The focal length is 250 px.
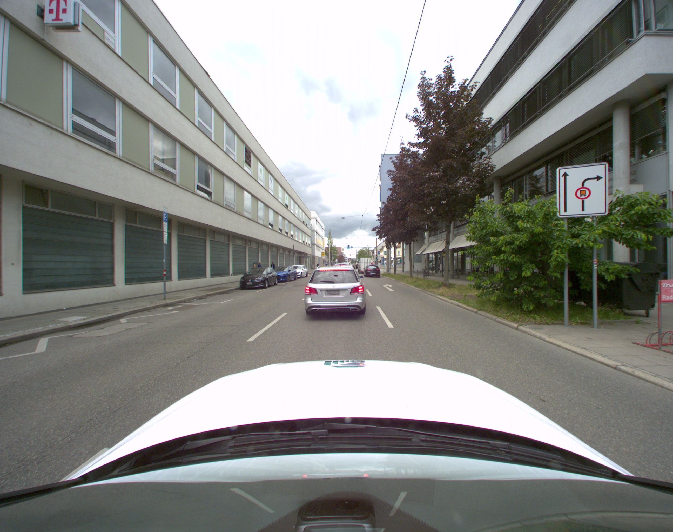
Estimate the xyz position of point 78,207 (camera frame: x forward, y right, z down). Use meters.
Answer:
(10.74, -11.23, -2.41)

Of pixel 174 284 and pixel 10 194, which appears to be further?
pixel 174 284

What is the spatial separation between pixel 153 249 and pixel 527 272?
1579 centimetres

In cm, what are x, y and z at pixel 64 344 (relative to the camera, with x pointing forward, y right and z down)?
(532, -584, 166)

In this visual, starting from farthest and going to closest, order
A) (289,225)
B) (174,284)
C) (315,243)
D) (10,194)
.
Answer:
(315,243) > (289,225) > (174,284) > (10,194)

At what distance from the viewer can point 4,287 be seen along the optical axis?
7236 millimetres

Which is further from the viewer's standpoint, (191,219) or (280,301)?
(191,219)

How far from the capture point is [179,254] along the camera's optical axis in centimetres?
1484

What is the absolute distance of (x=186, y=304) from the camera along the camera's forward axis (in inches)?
427

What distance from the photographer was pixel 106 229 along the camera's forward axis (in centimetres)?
1035

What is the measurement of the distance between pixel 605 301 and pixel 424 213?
12150 millimetres

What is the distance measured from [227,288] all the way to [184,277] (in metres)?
2.50

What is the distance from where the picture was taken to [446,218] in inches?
601

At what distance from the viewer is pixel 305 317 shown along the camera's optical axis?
7255 millimetres

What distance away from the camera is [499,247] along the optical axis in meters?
7.21

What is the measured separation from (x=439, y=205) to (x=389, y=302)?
6.84 meters

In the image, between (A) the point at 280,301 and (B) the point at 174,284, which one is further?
(B) the point at 174,284

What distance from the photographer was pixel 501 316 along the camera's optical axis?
22.9ft

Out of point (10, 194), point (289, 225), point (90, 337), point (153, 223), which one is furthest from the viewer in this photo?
point (289, 225)

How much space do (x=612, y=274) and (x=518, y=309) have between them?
2.11m

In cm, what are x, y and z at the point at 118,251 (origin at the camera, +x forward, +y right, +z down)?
(1076, -950, -53)

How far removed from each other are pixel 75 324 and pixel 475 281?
11649 millimetres

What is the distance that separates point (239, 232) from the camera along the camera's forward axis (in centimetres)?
2053
